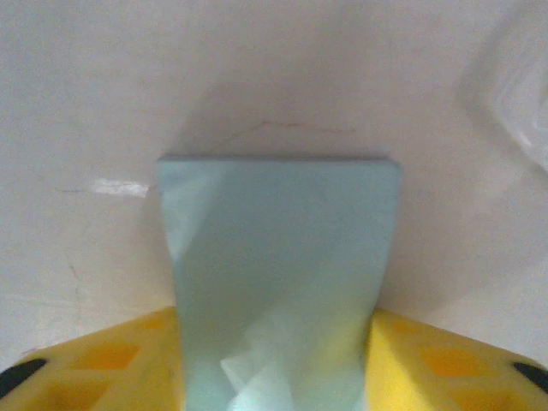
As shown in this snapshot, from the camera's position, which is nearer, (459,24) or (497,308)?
(459,24)

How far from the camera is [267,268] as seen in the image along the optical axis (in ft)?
0.25

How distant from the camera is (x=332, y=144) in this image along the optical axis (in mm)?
71

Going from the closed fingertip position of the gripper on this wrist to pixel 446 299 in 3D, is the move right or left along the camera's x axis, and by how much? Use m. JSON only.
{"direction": "right", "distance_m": 0.044}

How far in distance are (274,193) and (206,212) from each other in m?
0.01

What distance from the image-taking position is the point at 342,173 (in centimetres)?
7.0

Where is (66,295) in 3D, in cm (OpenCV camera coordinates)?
(-5.6, 2.5, 9.1)

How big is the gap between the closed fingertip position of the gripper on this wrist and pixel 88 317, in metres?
0.05

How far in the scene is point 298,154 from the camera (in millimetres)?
71

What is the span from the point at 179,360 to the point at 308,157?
5.8 cm

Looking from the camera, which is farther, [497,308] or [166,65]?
[497,308]

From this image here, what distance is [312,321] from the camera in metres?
0.08

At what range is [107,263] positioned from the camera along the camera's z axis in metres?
0.09

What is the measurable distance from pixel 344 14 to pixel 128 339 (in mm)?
79

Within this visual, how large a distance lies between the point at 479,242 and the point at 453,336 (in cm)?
2.3

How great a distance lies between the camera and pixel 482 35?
0.06 m

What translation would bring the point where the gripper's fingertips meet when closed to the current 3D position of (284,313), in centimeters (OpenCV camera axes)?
(0.2, -0.8, -1.3)

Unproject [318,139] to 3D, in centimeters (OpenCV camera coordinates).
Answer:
(1.0, -1.4, 7.0)

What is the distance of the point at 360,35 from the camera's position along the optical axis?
62mm

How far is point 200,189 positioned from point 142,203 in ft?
0.06

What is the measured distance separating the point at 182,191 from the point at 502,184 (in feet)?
0.23

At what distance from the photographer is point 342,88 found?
2.58 inches

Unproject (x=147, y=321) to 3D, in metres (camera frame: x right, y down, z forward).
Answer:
(-0.030, 0.028, 0.081)

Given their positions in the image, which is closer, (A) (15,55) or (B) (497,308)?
(A) (15,55)
